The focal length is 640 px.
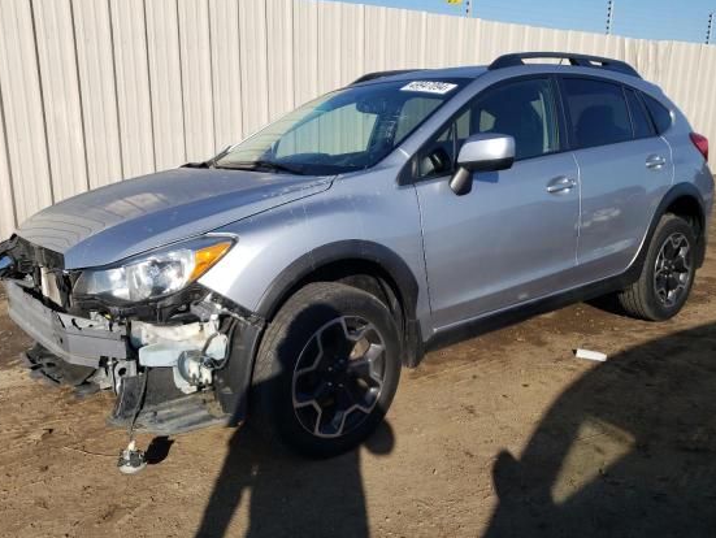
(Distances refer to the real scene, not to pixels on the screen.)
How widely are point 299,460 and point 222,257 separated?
105 centimetres

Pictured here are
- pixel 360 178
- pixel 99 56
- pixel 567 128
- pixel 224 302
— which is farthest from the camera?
pixel 99 56

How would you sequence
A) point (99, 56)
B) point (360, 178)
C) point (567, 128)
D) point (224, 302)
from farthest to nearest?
point (99, 56) → point (567, 128) → point (360, 178) → point (224, 302)

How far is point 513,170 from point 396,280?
99 centimetres

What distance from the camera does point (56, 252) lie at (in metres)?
2.73

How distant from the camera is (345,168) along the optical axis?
3163mm

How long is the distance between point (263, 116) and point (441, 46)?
312cm

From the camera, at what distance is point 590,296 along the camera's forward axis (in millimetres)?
4133

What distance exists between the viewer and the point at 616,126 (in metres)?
4.21

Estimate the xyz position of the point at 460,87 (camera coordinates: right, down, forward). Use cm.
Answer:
(55, -98, 346)

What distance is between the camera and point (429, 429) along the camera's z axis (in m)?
3.24

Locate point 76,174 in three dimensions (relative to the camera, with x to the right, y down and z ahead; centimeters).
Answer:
(-288, -96, 653)

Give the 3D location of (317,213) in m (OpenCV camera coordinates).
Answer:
(-0.18, -0.24, 2.80)

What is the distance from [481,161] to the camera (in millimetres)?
3066

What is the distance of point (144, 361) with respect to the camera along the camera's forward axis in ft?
8.25

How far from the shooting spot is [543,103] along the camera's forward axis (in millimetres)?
3814

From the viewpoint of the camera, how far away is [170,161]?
704cm

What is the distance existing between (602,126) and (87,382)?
3.36 metres

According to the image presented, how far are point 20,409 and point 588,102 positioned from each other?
382cm

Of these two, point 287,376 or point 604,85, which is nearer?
point 287,376

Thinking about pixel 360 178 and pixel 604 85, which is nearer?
pixel 360 178

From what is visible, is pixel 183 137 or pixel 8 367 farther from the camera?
pixel 183 137

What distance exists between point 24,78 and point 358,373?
16.5 ft
